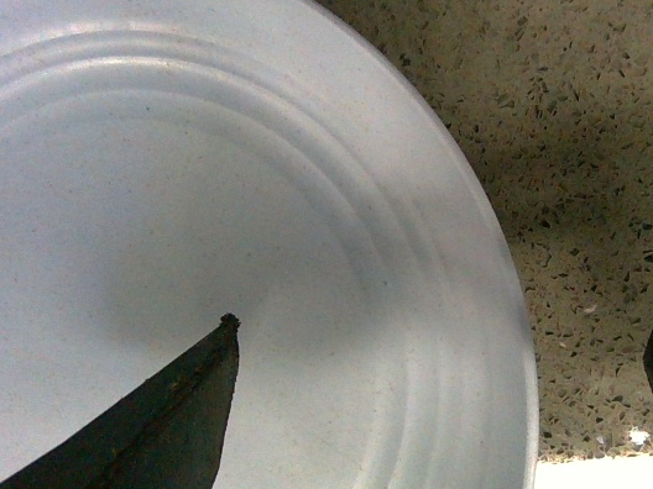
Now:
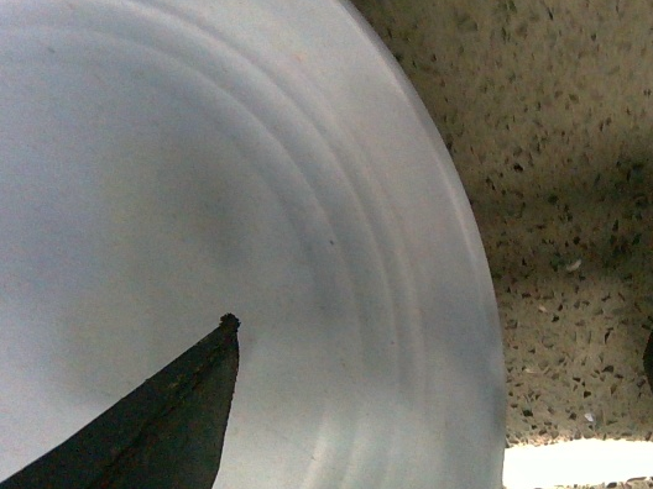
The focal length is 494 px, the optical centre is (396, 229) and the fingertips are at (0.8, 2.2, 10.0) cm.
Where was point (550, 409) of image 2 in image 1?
[567, 432]
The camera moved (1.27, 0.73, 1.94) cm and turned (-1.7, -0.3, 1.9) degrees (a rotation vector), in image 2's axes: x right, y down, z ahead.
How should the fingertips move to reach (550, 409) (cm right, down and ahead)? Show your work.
In image 1: (567, 432)
Lens distortion: small
Without the rotation = (567, 432) rotated by (1.7, 0.3, -1.9) degrees = (574, 410)
Shift in x = 574 - 550 = 24 px
Pixels from centre = 574 - 396 = 178 px
Depth = (focal length * move right - pixels from centre * move ahead) / shift = (494 * 1.27 - 178 * 1.94) / 24 = (627.38 - 345.32) / 24 = 282.06 / 24 = 11.8 cm
Right of the camera = (x - centre x) * depth / focal length = (550 - 396) * 11.8 / 494 = 3.7 cm
Down from the camera = (y - centre y) * depth / focal length = (409 - 229) * 11.8 / 494 = 4.3 cm
From the fingertips = (right, down, depth) - fingertips = (3.7, 4.3, 11.8) - (0.8, 2.2, 10.0) = (2.9, 2.1, 1.8) cm
Between the fingers? no
